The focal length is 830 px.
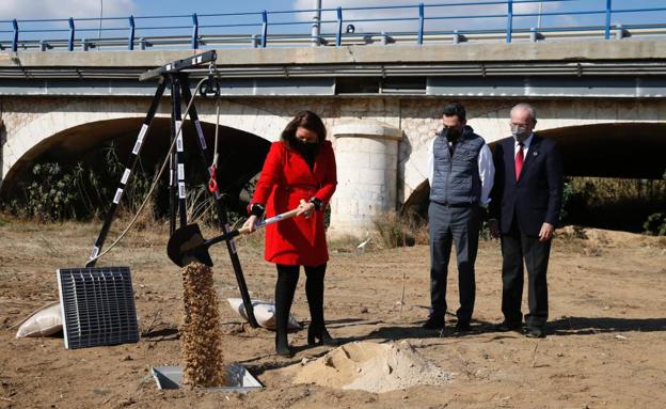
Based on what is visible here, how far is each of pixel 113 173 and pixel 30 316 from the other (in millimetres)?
12214

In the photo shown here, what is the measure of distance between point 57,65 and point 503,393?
1543cm

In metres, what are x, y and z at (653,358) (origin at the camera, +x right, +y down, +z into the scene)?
(2.23, 1.07, 5.76)

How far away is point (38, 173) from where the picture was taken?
19.1 metres

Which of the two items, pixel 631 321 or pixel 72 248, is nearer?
pixel 631 321

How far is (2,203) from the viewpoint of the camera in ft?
62.8

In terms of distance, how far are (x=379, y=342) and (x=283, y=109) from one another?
1038 cm

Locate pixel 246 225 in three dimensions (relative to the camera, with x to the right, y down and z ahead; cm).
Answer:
(-57, 14, 543)

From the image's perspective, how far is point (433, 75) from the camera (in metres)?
14.4

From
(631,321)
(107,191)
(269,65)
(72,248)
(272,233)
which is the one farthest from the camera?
(107,191)

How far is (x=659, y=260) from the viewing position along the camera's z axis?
12734mm

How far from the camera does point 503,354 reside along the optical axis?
5.74 meters

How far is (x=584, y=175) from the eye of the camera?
76.2 feet

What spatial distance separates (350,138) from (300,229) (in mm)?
9148

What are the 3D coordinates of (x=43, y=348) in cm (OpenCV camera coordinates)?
(-206, 103, 589)

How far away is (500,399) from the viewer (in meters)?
4.57

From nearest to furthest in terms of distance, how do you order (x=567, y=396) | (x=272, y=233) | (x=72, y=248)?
1. (x=567, y=396)
2. (x=272, y=233)
3. (x=72, y=248)

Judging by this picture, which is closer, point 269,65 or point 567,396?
point 567,396

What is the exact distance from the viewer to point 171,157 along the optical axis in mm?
6266

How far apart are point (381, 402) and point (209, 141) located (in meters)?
16.8

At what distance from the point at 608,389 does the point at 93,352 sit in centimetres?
344

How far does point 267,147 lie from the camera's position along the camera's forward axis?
2162 cm

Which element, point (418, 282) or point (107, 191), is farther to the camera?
point (107, 191)
